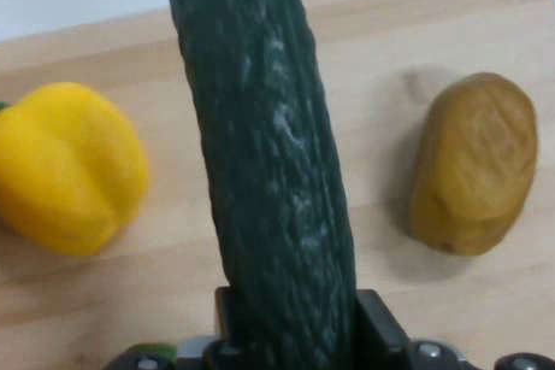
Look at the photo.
Operator: Which object, the yellow pepper or the cucumber, has more distance to the camera?
[A] the yellow pepper [B] the cucumber
Robot: A
Operator: What's your best estimate of how long the brownish potato is?
[A] 1.0 inches [B] 6.3 inches [C] 1.8 inches [D] 3.4 inches
Robot: D
